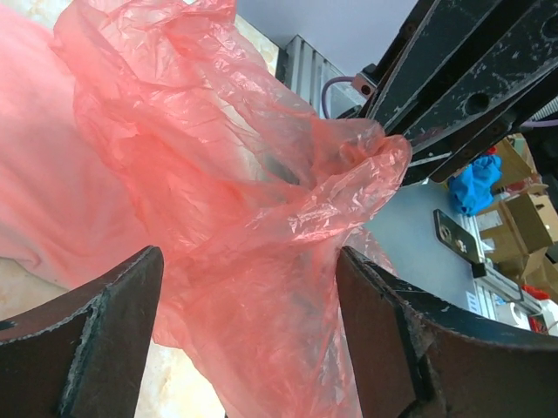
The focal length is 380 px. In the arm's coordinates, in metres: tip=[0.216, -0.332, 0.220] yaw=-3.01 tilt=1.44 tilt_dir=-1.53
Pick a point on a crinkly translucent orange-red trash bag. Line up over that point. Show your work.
Crinkly translucent orange-red trash bag: at (241, 156)
Spot straight below the gripper: (248, 257)
Offset right in the image ~ -0.007 m
Offset up in the image ~ 0.045 m
Image right, in the arm's axes = (cos(yaw), sin(yaw)) = (cos(-3.01), sin(-3.01)) = (-0.991, -0.131)
Image up, in the arm's axes = (-sin(yaw), cos(yaw)) = (0.131, -0.991)
Move = offset right * image right + offset up * image up = -0.007 * (-0.991, -0.131) + 0.045 * (0.131, -0.991) = (0.013, -0.044) m
Goal = tip + move = (0.216, -0.332) + (0.013, -0.044) = (0.229, -0.376) m
Distance to move = sqrt(0.013**2 + (-0.044)**2) = 0.046 m
Lined up before moving (within 0.02 m)? 0.046 >= 0.02, so no
